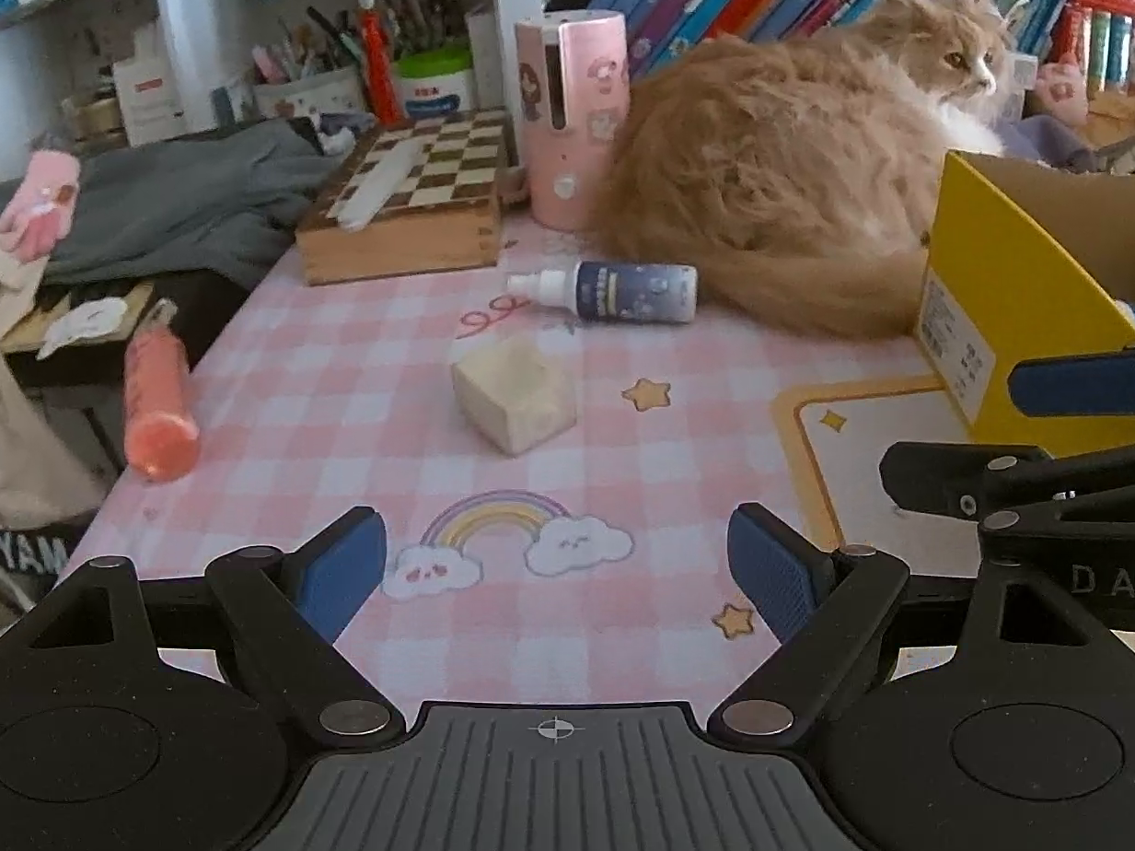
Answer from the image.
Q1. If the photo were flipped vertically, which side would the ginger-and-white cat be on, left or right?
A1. Right.

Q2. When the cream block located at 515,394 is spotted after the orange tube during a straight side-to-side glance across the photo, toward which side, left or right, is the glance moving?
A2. Right.

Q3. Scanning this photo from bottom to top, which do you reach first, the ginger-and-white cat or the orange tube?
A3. The orange tube.

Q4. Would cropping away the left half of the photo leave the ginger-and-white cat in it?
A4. Yes.

